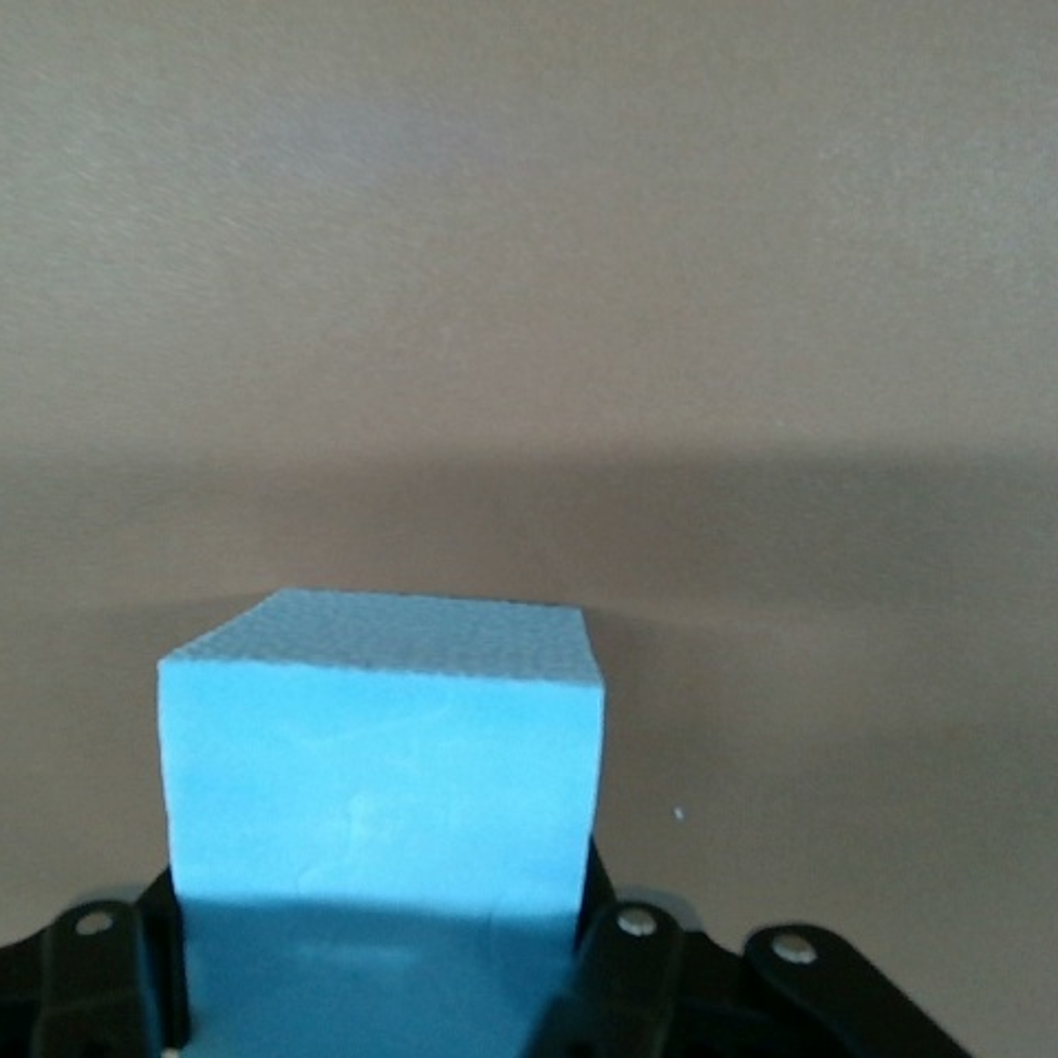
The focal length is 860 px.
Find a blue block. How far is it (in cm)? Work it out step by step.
Position in the image: (380, 759)
Edge pixels: (170, 824), (591, 824)
Size in pixels = 591 - 170 = 421 px
Real size ≈ 5.7 cm
Distance = focal length × real size / size in pixels = 860 × 5.7 / 421 = 11.6 cm
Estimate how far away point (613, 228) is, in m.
0.153
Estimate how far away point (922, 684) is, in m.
0.167
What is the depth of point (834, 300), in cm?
15.4
